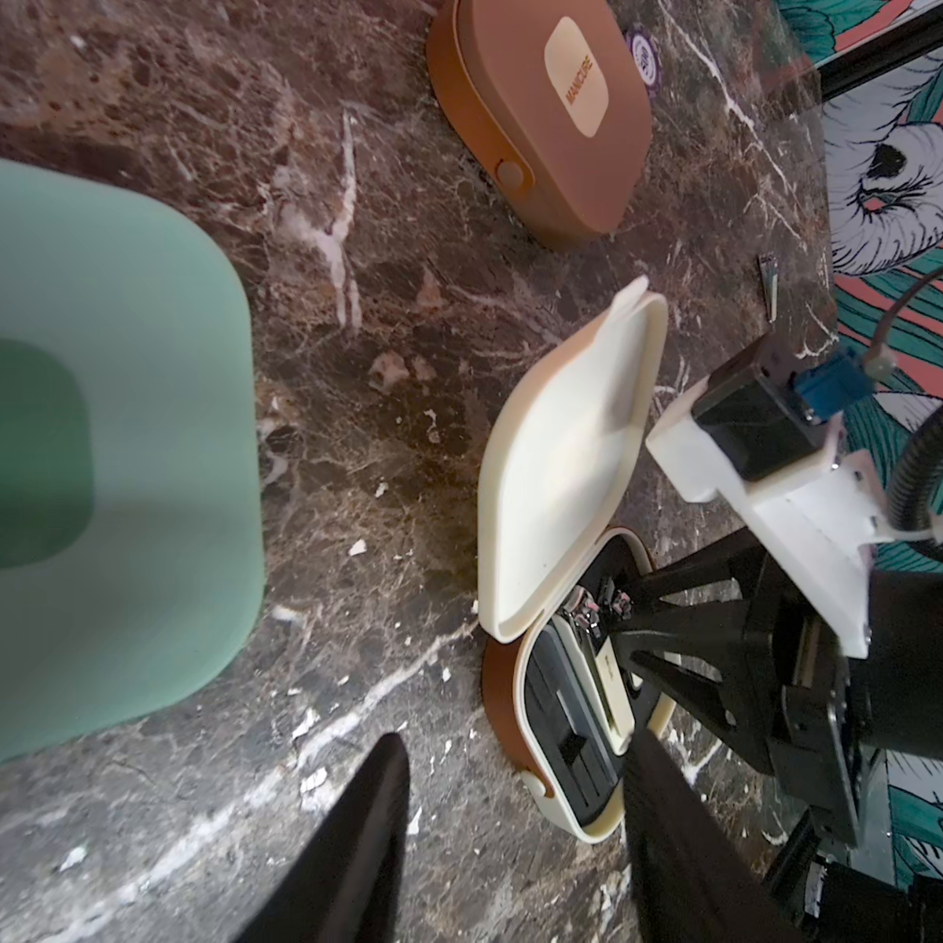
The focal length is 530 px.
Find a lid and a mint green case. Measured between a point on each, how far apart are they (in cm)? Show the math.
Lid: pixel (528, 463), depth ≈ 14.4 cm
Mint green case: pixel (20, 544), depth ≈ 9.9 cm
Gap in the image plane ≈ 9.8 cm
Depth gap = 14.4 − 9.9 = 4.5 cm
Straight-line distance = √(gap in the image plane² + depth gap²) = √(9.8² + 4.5²) = 10.8 cm
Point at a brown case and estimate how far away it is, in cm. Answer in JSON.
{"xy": [538, 86], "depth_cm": 21.4}
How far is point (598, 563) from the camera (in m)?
0.241
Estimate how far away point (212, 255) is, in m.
0.125
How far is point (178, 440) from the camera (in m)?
0.118
